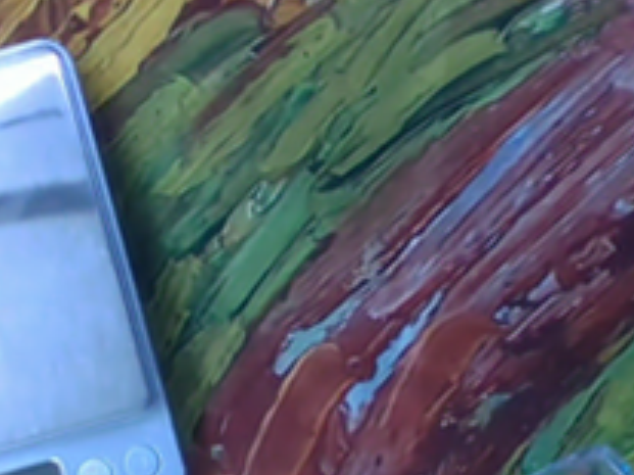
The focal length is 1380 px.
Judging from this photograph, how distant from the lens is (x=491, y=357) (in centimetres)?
36.9

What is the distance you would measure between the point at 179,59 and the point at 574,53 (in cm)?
10.7

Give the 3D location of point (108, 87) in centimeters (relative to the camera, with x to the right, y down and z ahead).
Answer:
(-5.6, -4.0, 37.9)

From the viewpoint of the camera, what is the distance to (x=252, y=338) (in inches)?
14.57

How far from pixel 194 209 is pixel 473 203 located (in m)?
0.07

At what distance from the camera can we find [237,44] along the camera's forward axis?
1.248 feet

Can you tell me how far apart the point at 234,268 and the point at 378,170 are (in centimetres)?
4.7

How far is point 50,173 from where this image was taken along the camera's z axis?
36.3cm

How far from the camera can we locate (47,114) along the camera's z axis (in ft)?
1.20

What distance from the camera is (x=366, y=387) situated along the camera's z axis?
368mm

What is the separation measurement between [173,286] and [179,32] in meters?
0.07

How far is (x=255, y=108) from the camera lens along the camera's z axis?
14.89 inches

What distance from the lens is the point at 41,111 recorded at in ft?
1.20

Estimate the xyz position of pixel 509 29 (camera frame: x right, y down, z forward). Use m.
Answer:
(0.052, -0.056, 0.380)

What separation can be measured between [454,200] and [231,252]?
62mm

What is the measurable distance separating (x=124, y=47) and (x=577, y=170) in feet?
0.42

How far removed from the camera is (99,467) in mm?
354

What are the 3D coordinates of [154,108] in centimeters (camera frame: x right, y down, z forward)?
(-4.4, -3.5, 37.8)
